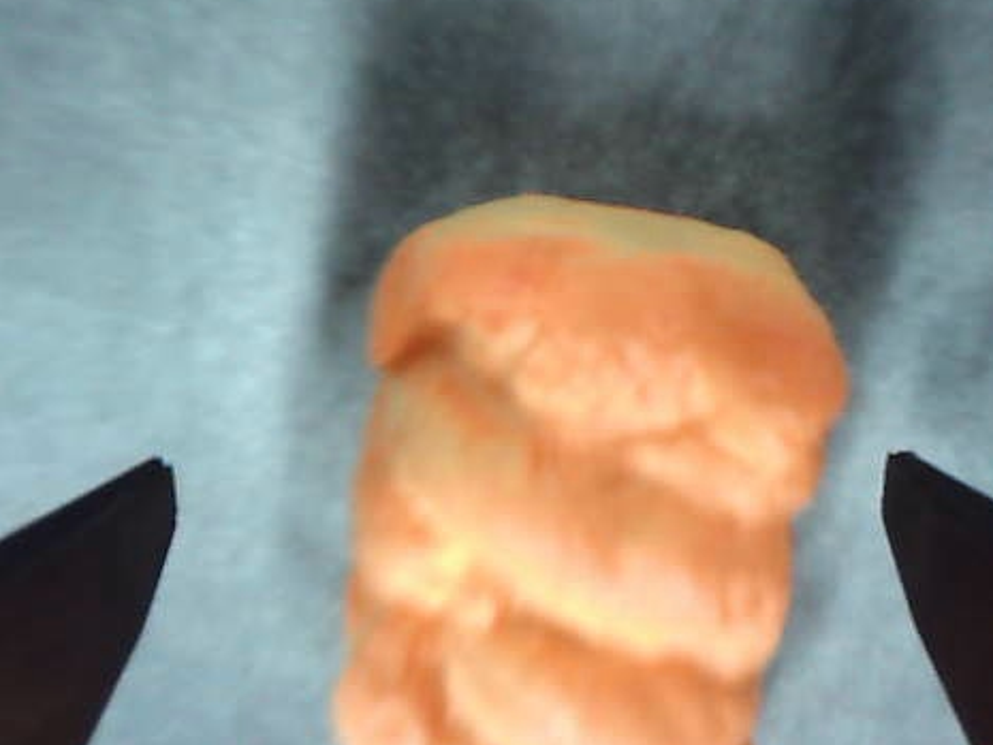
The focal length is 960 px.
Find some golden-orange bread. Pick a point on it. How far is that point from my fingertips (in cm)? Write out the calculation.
Where the fingertips would meet: pixel (535, 486), depth: about 12.3 cm
Golden-orange bread: pixel (596, 494), depth: about 10.6 cm
Ahead = object depth - fingertip depth = 10.6 - 12.3 = -1.7 cm
Right of the fingertips: about 0.7 cm
Down from the fingertips: about -0.3 cm
Total distance = sqrt(ahead^2 + right^2 + down^2) = sqrt((-1.7)^2 + 0.7^2 + (-0.3)^2) = 1.9 cm
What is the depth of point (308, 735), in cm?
17.1
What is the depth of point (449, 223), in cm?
12.0
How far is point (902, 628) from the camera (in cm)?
14.8
